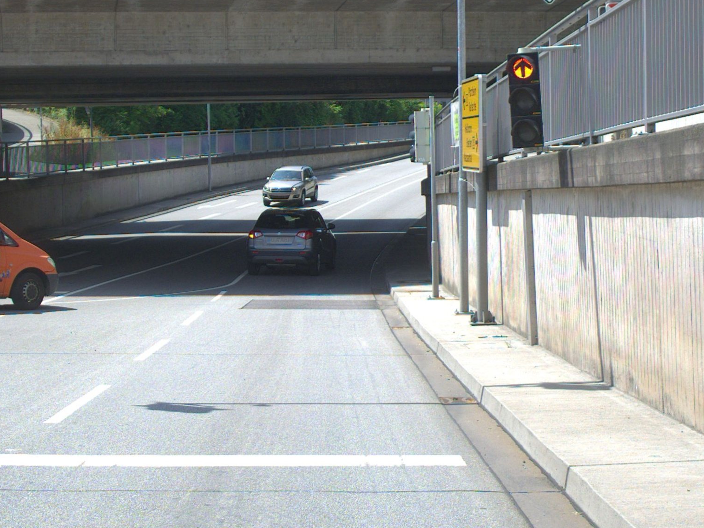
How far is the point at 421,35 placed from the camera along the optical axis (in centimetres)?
3682

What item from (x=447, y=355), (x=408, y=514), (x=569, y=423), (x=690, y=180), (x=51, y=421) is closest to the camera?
(x=408, y=514)

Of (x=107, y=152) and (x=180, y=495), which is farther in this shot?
(x=107, y=152)

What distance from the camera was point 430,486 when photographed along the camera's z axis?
9461 mm

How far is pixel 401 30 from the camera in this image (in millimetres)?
36704

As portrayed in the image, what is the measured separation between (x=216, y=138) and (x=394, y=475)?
69.8m

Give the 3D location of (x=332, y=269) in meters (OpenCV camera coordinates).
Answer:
(-0.48, 0.13, 38.69)

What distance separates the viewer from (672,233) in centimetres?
1141

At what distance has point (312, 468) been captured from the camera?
10.2 m

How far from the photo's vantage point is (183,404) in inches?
543

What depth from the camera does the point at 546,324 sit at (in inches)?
715

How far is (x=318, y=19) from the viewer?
36.3 meters

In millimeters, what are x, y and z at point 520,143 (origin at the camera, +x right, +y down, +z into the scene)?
(2227, -1579, 21065)

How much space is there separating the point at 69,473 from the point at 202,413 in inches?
124

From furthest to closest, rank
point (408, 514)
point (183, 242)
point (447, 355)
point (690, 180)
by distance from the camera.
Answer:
point (183, 242) > point (447, 355) > point (690, 180) > point (408, 514)

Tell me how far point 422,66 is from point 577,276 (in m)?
25.6

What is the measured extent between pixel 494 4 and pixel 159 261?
11.6m

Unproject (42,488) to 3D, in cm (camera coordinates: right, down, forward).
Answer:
(-183, 131, 939)

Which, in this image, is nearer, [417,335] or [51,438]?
[51,438]

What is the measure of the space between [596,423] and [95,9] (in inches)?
1031

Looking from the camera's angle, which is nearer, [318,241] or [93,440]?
[93,440]

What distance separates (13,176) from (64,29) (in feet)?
62.9

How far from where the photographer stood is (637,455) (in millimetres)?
9663
